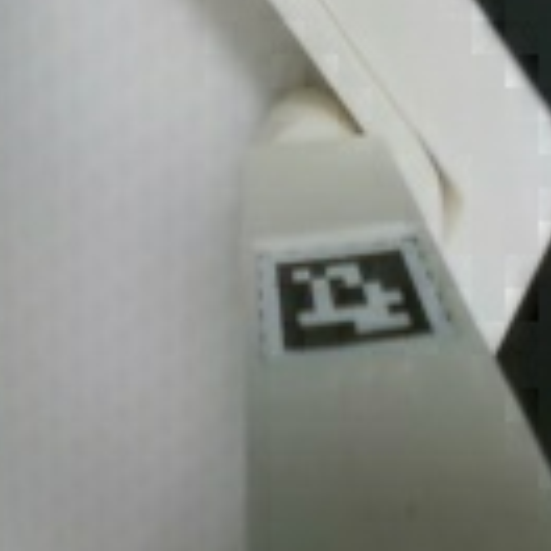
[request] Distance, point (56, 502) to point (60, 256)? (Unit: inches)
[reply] Somewhere around 1.6 inches.
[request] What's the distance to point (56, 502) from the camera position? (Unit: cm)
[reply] The camera is 19.1 centimeters from point (56, 502).
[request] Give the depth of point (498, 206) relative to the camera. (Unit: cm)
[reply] I'd estimate 15.1 centimeters.
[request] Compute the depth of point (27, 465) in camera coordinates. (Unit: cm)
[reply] It's about 18.9 centimeters away.
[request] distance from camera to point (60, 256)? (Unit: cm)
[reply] That's 17.9 centimeters.
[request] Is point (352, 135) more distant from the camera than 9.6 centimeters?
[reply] yes
